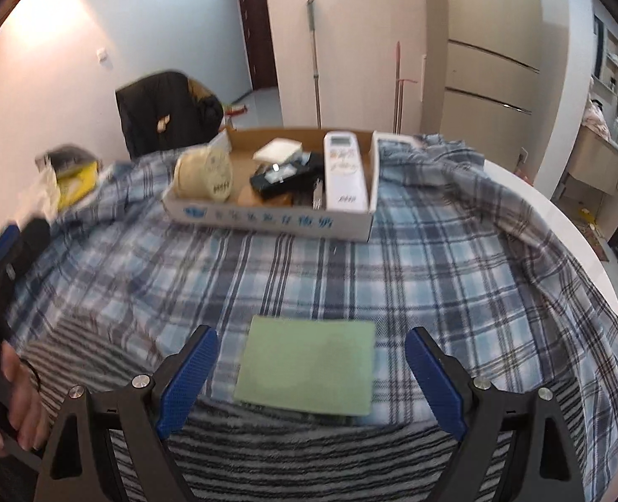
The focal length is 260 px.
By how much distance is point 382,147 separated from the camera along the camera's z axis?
0.360m

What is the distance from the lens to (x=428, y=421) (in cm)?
12.2

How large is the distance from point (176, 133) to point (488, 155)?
1.731 metres

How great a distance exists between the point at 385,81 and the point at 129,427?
1.738 metres

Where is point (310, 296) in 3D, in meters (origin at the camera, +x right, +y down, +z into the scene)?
(0.002, 0.038, 0.213)

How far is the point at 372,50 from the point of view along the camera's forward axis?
3.799ft

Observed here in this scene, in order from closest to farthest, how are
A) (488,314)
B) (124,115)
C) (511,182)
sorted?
(488,314) → (511,182) → (124,115)

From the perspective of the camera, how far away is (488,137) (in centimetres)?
98.6

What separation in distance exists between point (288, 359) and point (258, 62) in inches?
179.82

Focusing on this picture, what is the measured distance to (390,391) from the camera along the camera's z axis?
0.505 feet

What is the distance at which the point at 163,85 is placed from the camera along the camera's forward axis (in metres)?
1.058

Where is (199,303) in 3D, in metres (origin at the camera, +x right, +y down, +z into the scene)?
(-0.100, 0.047, 0.215)

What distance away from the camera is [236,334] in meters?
0.192

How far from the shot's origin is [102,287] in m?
0.231

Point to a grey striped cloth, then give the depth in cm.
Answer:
(310,464), 11.1 cm

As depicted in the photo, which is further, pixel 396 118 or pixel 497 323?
pixel 396 118

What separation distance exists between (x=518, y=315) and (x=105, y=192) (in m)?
0.602

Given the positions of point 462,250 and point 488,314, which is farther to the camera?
point 462,250
